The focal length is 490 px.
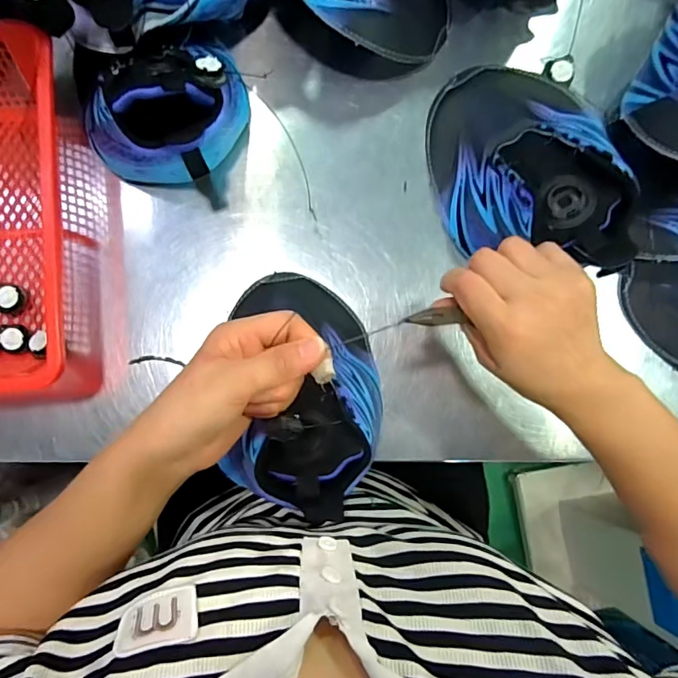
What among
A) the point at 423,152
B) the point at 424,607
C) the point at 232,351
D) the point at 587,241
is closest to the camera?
the point at 424,607

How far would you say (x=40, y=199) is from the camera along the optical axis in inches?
15.38

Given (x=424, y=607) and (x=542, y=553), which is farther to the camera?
(x=542, y=553)

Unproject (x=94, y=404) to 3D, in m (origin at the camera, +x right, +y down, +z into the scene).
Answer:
(-0.230, 0.063, 0.443)

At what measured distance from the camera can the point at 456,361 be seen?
46.8 centimetres

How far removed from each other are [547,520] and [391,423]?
0.881m

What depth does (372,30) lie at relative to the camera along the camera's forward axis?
0.460m

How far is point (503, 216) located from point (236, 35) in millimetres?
313

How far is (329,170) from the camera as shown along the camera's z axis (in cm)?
48.9

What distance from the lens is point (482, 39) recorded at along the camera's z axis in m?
0.512

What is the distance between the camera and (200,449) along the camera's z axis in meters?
0.293

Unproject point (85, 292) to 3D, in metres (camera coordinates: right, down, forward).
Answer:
(-0.245, -0.043, 0.464)

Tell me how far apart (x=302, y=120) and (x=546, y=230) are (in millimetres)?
246

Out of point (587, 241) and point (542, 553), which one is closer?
point (587, 241)

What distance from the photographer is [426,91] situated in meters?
0.497

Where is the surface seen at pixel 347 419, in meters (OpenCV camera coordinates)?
(0.005, 0.063, 0.369)

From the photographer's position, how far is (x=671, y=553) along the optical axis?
325 mm

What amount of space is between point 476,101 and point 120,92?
0.307 metres

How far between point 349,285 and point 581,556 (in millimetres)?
1009

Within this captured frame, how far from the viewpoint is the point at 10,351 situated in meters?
0.430

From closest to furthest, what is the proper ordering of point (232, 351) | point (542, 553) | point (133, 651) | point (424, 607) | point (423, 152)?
point (133, 651)
point (424, 607)
point (232, 351)
point (423, 152)
point (542, 553)

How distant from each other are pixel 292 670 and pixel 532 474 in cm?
107.0

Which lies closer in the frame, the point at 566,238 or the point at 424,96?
the point at 566,238
